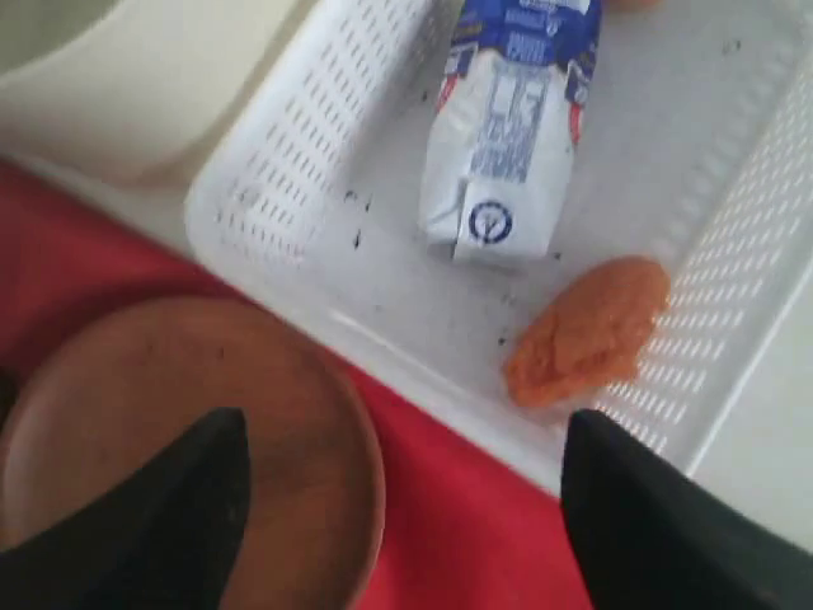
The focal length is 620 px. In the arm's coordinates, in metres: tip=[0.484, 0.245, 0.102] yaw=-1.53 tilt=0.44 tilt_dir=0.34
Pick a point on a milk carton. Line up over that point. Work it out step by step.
Milk carton: pixel (508, 127)
Going straight down, the gripper lands at: (427, 424)
Offset right in the picture ≈ 0.021 m
Offset up in the picture ≈ 0.087 m
Picture right, in the arm's axes = (cos(yaw), sin(yaw)) = (cos(-1.53), sin(-1.53)) = (0.041, -0.999)
Picture up, in the arm's axes = (-sin(yaw), cos(yaw)) = (0.999, 0.041)
Move = offset right · picture right + offset up · picture up = 0.021 · (0.041, -0.999) + 0.087 · (0.999, 0.041) = (0.088, -0.017) m
Goal = tip + move = (0.484, 0.245) + (0.088, -0.017) = (0.572, 0.228) m
Length of the move = √(0.088² + (-0.017)²) = 0.090 m
Lined up before the move (within 0.02 m)? 0.090 ≥ 0.02, so no
